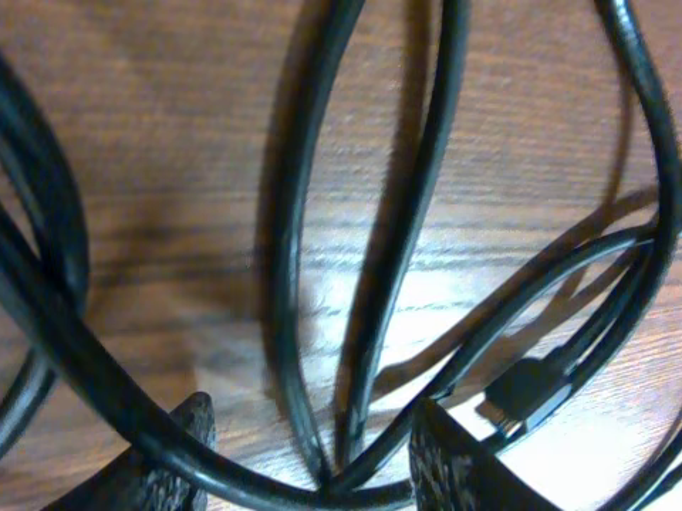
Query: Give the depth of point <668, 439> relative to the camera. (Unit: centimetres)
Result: 22 centimeters
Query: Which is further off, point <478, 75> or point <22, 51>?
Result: point <478, 75>
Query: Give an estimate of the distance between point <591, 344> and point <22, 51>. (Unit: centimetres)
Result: 16 centimeters
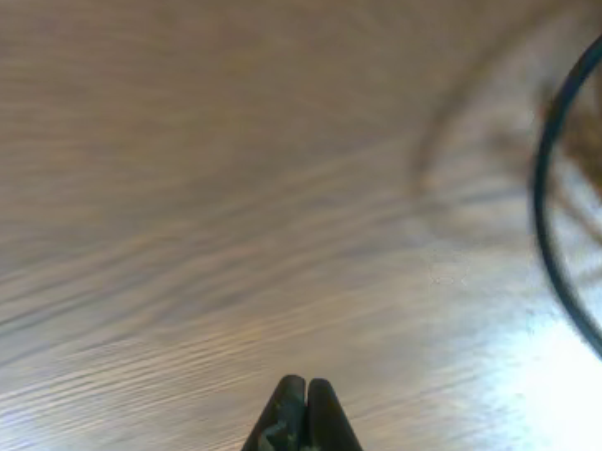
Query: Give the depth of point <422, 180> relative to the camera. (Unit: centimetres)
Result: 19 centimeters
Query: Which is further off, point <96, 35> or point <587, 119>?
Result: point <587, 119>
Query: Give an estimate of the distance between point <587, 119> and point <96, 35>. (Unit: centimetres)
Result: 17 centimeters
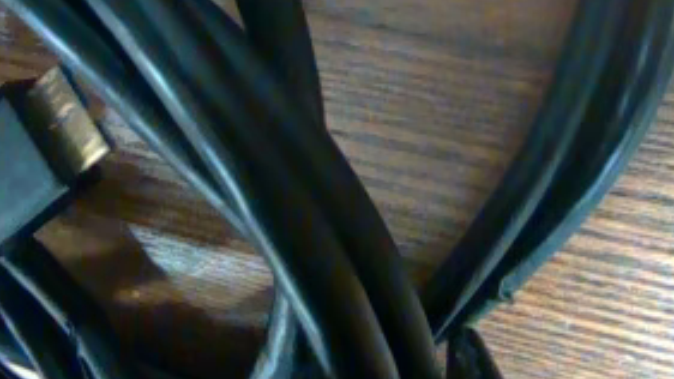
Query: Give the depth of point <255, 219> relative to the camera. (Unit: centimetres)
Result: 7 centimeters
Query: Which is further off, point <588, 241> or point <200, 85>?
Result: point <588, 241>
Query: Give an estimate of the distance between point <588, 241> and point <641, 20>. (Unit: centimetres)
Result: 3 centimeters
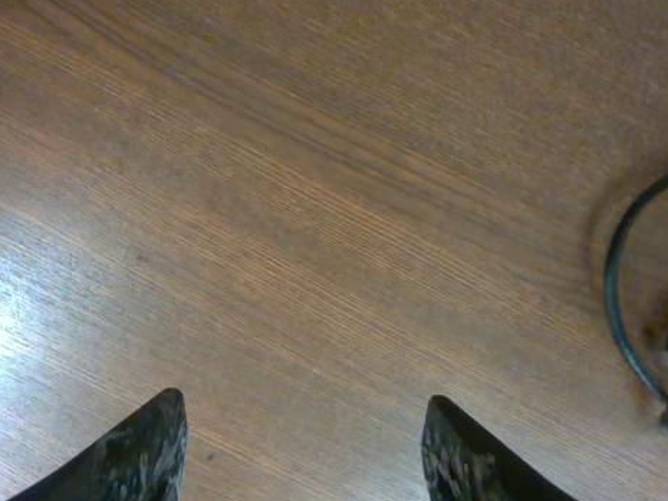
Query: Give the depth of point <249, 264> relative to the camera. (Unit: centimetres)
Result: 26 centimeters
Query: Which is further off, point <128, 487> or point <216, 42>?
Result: point <216, 42>
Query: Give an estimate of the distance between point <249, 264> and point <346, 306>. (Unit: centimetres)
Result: 6 centimeters
